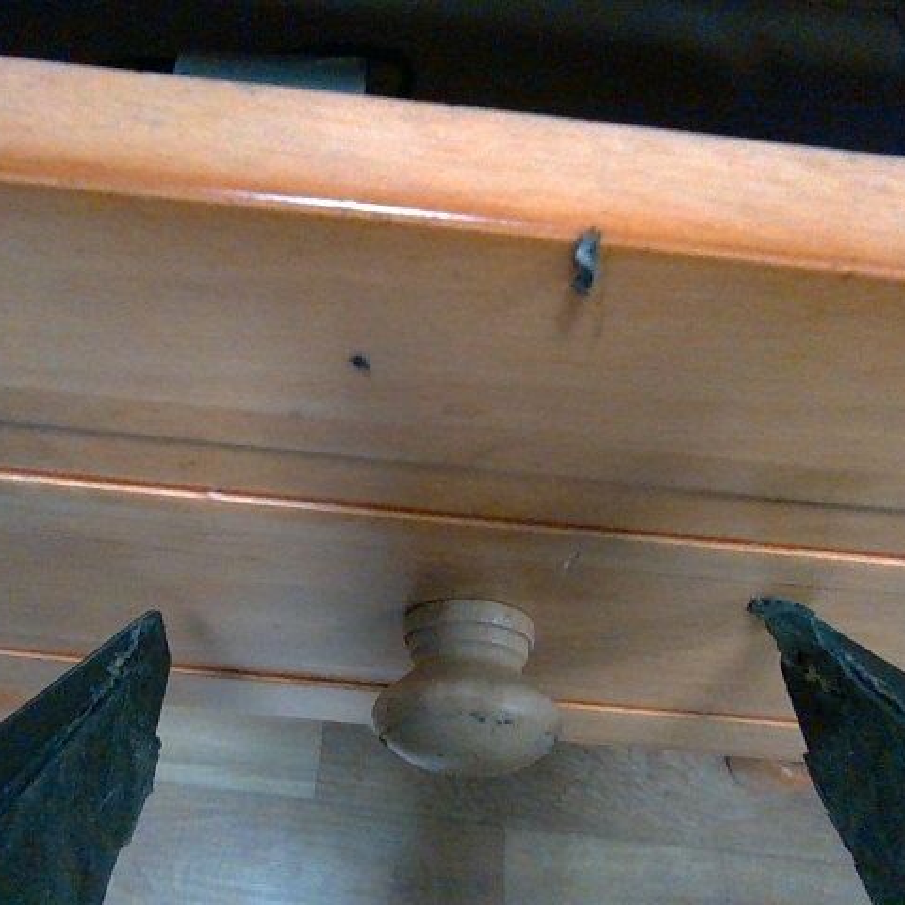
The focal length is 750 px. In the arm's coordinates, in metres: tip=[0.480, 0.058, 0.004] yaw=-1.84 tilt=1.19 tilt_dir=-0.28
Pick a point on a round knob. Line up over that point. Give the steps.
Round knob: at (470, 691)
Going straight down, the gripper lands at: (461, 630)
Offset right in the image ≈ 0.000 m
Offset up in the image ≈ -0.009 m
Image right, in the arm's axes = (cos(yaw), sin(yaw)) = (cos(-1.84), sin(-1.84)) = (-0.266, -0.964)
Image up, in the arm's axes = (-sin(yaw), cos(yaw)) = (0.964, -0.266)
Move = offset right × image right + offset up × image up = 0.000 × (-0.266, -0.964) + (-0.009) × (0.964, -0.266) = (-0.009, 0.002) m
New position = tip + move = (0.480, 0.058) + (-0.009, 0.002) = (0.471, 0.060) m
Length of the move = √((-0.009)² + 0.002²) = 0.009 m
Lined up before moving (within 0.02 m)? 0.009 < 0.02, so yes
